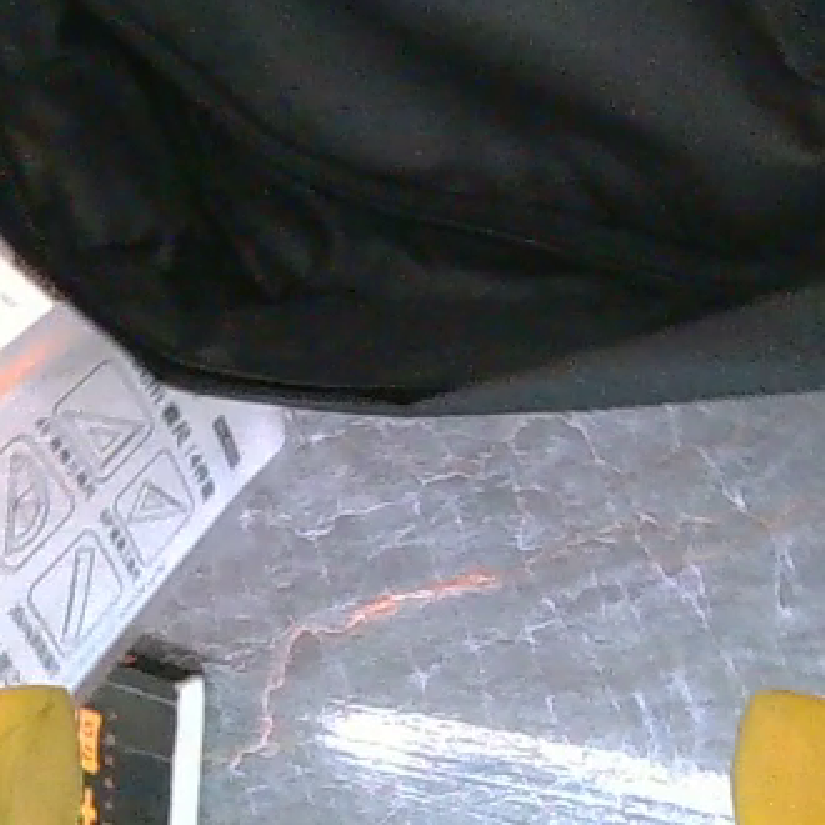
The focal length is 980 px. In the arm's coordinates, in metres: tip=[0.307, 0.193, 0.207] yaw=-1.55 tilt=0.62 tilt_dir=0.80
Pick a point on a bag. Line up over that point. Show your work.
Bag: pixel (471, 93)
Spot straight below the gripper: (724, 483)
Error right in the image ≈ -0.037 m
Error up in the image ≈ 0.089 m
Image right, in the arm's axes = (cos(yaw), sin(yaw)) = (cos(-1.55), sin(-1.55)) = (0.021, -1.000)
Image up, in the arm's axes = (-sin(yaw), cos(yaw)) = (1.000, 0.021)
Move = error right × image right + error up × image up = -0.037 × (0.021, -1.000) + 0.089 × (1.000, 0.021) = (0.088, 0.039) m
New position = tip + move = (0.307, 0.193) + (0.088, 0.039) = (0.395, 0.232) m
Distance to move = √(0.088² + 0.039²) = 0.096 m
Lined up to begin with (within 0.02 m)? 0.096 ≥ 0.02, so no
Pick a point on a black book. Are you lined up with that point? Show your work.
Black book: pixel (141, 726)
Spot straight below the gripper: (724, 483)
Error right in the image ≈ -0.189 m
Error up in the image ≈ -0.093 m
Image right, in the arm's axes = (cos(yaw), sin(yaw)) = (cos(-1.55), sin(-1.55)) = (0.021, -1.000)
Image up, in the arm's axes = (-sin(yaw), cos(yaw)) = (1.000, 0.021)
Move = error right × image right + error up × image up = -0.189 × (0.021, -1.000) + (-0.093) × (1.000, 0.021) = (-0.097, 0.187) m
New position = tip + move = (0.307, 0.193) + (-0.097, 0.187) = (0.210, 0.380) m
Distance to move = √((-0.097)² + 0.187²) = 0.211 m
Lined up (within 0.02 m)? 0.211 ≥ 0.02, so no
